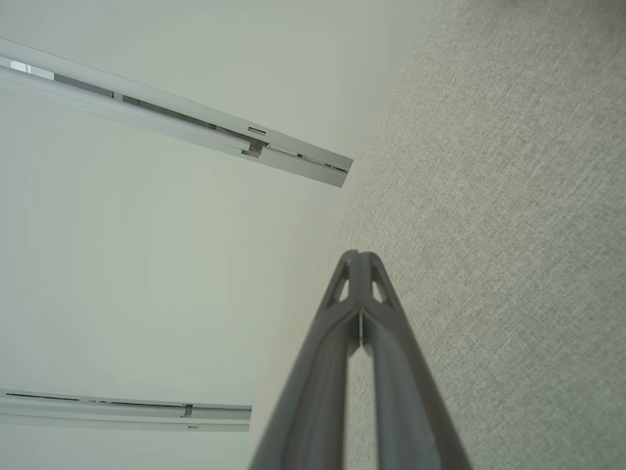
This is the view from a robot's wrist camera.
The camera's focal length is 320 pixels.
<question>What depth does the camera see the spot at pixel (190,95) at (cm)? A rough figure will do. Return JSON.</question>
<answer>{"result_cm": 45}</answer>
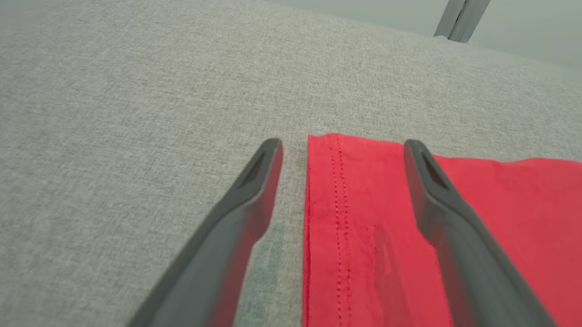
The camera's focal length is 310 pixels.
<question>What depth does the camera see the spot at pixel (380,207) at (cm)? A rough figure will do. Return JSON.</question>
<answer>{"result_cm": 15}</answer>
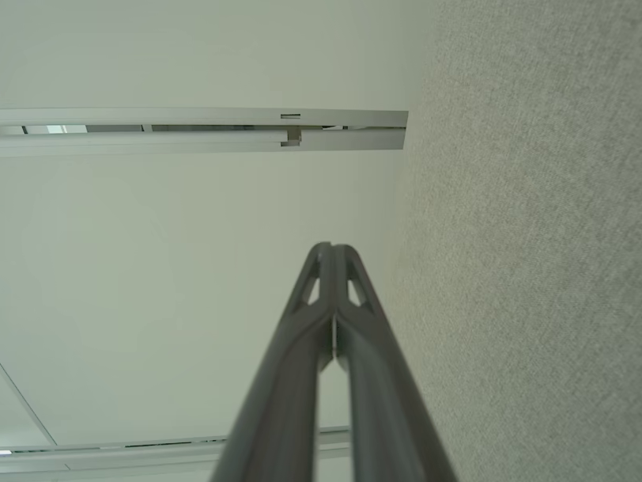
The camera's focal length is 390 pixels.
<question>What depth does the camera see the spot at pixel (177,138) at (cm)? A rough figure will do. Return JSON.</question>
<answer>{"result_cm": 48}</answer>
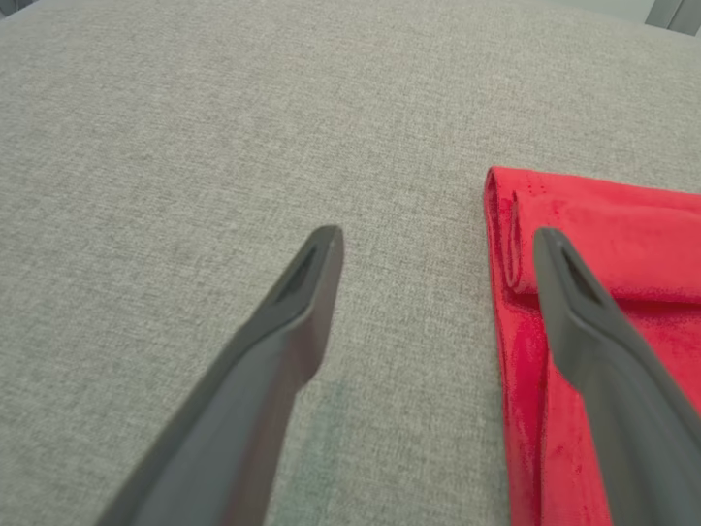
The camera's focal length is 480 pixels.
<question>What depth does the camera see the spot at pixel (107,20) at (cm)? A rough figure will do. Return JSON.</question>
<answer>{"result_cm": 28}</answer>
